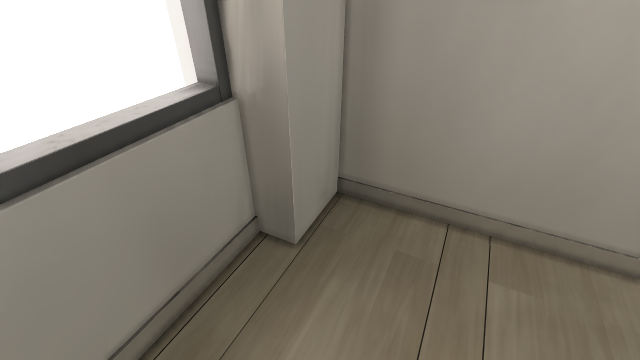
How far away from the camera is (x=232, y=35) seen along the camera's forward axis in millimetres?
857

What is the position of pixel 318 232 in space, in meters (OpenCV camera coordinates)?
(-0.006, 0.212, 1.260)

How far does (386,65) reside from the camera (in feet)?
3.62

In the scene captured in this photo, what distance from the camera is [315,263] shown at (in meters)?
1.13

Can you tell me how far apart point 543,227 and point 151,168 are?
1.30 meters

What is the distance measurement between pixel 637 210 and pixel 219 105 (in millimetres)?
1332

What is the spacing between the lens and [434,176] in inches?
48.68

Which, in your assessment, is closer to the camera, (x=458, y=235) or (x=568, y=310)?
(x=568, y=310)

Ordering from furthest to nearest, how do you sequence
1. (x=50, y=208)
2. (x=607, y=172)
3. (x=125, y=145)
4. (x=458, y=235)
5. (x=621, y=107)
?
(x=458, y=235) → (x=607, y=172) → (x=621, y=107) → (x=125, y=145) → (x=50, y=208)

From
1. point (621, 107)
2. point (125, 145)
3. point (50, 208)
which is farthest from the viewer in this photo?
point (621, 107)

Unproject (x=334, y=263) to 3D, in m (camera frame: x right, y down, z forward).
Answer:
(0.052, 0.301, 1.127)

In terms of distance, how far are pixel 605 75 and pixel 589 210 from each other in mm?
448

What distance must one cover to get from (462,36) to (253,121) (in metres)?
0.70

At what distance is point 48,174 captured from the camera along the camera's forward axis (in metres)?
0.58

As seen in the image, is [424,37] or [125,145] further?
[424,37]

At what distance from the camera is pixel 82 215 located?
63.0 centimetres

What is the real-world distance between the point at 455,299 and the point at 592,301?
0.44 m

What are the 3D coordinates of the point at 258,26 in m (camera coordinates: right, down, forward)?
(-0.159, -0.397, 0.808)

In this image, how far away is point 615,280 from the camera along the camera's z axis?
1.07 metres

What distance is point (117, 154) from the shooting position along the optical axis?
670mm

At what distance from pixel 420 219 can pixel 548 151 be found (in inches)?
20.27

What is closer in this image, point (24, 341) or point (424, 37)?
point (24, 341)

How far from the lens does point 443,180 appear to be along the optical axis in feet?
4.03
